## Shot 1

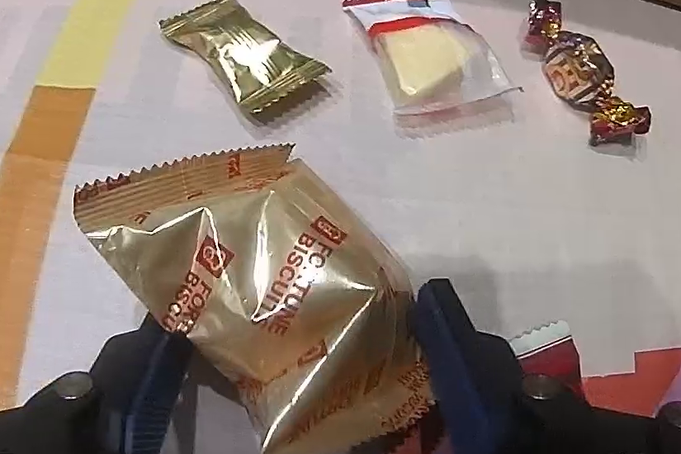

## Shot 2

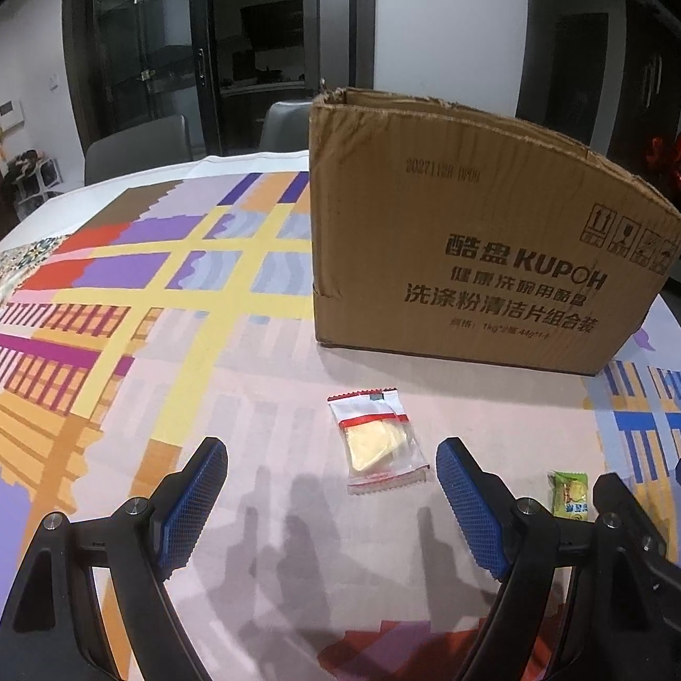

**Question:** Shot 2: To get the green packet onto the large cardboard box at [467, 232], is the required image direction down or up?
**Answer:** up

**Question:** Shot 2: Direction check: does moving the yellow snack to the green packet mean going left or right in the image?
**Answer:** right

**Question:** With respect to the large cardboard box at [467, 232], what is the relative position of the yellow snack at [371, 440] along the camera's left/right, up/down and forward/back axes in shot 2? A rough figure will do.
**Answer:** 43 millimeters left / 102 millimeters down / 30 millimeters forward

